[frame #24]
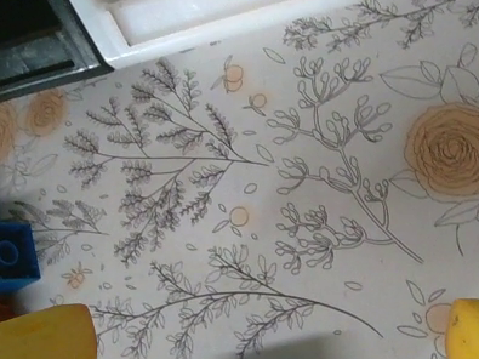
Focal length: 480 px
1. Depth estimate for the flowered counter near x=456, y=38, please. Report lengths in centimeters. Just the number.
18.9
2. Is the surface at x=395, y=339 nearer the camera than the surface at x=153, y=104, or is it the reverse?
surface at x=395, y=339
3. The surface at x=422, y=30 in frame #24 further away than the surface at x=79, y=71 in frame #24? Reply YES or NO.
NO
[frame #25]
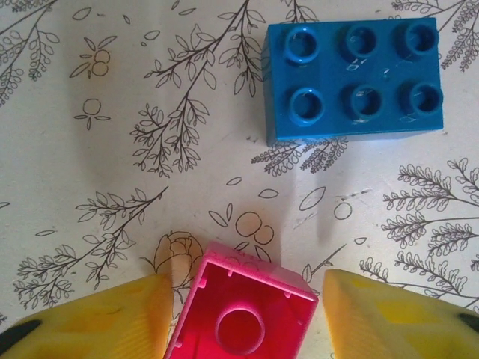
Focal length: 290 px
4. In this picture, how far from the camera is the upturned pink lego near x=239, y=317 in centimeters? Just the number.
7.6
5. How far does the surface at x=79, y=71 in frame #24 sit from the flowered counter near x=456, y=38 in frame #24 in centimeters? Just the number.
17.3
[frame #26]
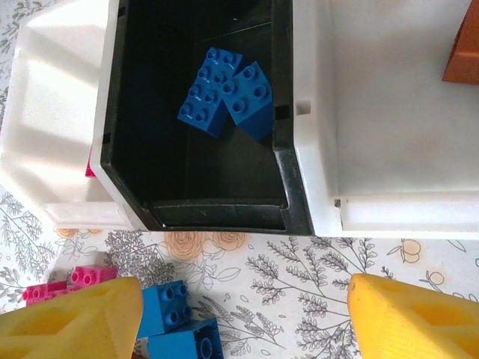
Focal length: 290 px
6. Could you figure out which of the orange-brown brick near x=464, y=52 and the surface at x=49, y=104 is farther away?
surface at x=49, y=104
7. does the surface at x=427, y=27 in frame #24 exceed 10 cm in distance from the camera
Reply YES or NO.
YES
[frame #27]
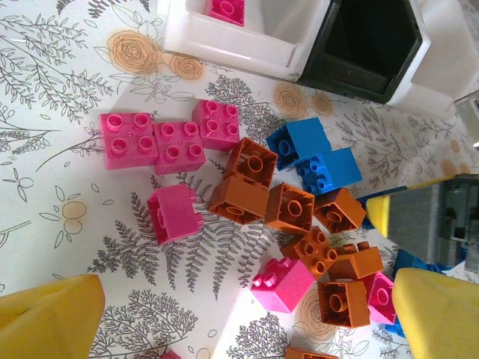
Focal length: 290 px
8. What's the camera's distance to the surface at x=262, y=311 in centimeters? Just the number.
21.1
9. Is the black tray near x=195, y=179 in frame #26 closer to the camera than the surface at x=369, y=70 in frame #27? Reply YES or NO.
YES
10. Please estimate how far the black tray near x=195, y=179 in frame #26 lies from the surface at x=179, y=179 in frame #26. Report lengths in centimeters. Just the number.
1.2
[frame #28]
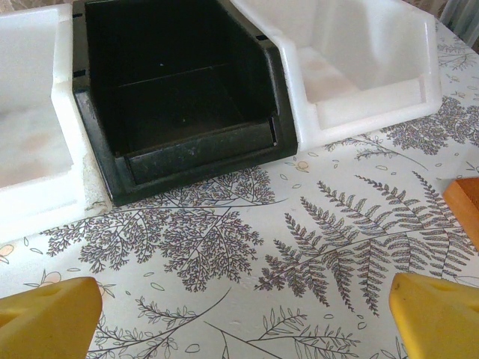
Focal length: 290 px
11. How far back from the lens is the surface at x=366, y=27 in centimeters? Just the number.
25.4
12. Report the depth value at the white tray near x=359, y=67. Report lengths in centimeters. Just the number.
28.2
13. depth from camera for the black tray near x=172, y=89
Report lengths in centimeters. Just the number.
28.8
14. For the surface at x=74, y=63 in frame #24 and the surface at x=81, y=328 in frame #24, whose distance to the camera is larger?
surface at x=74, y=63 in frame #24
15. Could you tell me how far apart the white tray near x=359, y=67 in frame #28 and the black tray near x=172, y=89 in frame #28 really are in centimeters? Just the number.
18.4
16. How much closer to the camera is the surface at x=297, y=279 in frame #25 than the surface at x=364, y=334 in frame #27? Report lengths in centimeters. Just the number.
15.9
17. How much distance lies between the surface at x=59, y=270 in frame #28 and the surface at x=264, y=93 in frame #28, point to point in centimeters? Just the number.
16.8
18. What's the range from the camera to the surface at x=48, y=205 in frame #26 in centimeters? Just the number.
24.8
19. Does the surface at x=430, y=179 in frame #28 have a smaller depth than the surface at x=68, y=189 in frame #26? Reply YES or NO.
YES
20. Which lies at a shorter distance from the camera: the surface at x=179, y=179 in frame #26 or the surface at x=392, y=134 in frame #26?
surface at x=392, y=134 in frame #26
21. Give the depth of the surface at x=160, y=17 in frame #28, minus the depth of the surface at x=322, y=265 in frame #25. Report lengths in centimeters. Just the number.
16.1
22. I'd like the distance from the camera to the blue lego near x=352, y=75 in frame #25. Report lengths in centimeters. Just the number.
8.0
